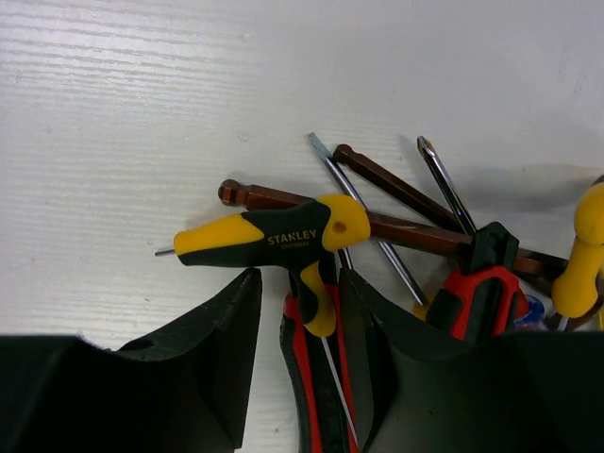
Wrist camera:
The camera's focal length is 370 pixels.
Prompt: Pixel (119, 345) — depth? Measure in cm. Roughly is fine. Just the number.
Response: 16

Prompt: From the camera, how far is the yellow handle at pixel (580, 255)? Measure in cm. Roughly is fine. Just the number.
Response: 14

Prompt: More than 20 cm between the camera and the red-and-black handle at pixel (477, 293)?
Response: no

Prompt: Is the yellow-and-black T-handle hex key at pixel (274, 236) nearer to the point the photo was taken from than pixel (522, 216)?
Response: yes

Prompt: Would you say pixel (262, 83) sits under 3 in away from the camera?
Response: no

